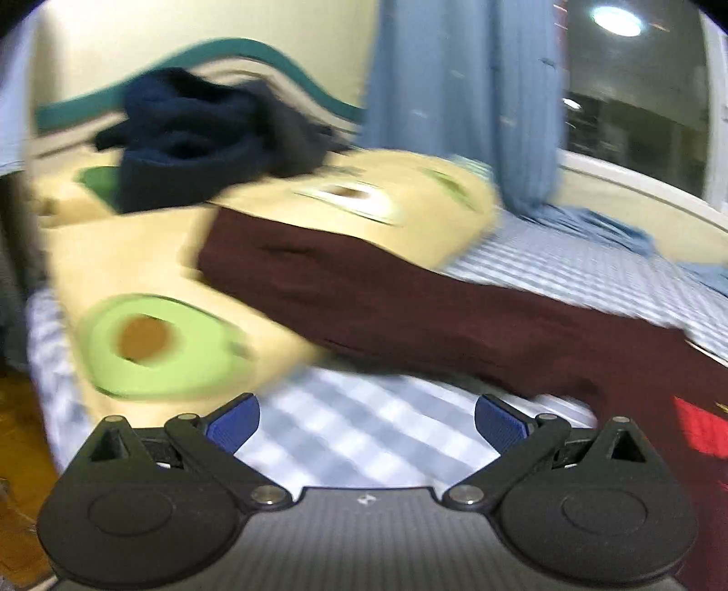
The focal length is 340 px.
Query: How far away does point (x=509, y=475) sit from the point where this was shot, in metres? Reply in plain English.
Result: About 0.064m from the camera.
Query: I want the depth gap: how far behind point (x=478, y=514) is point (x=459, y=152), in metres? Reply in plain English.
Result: Approximately 1.224m.
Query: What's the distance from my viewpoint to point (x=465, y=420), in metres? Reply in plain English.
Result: The camera is 0.253m from point (x=465, y=420).
